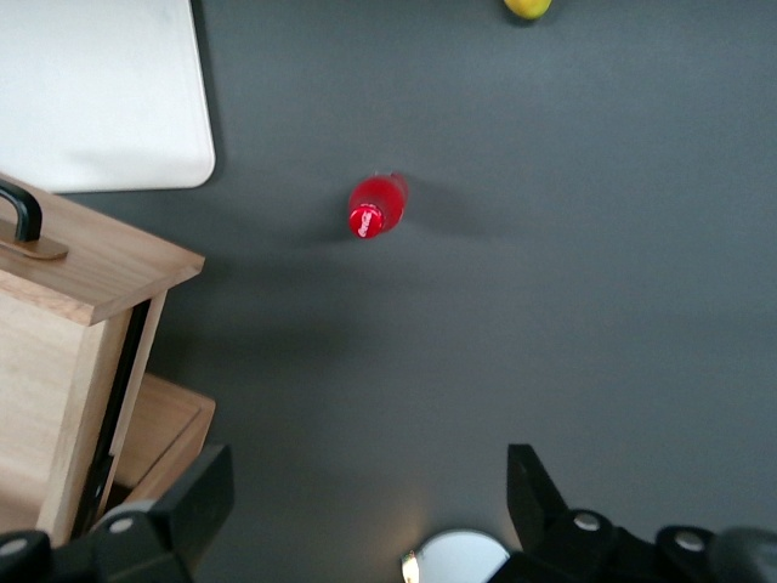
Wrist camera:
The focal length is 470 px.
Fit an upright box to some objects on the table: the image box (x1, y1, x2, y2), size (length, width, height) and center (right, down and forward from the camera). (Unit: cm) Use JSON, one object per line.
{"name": "red bottle", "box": [348, 172, 408, 238], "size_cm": [4.6, 4.0, 18.1], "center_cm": [-0.5, -9.5, 46.6]}

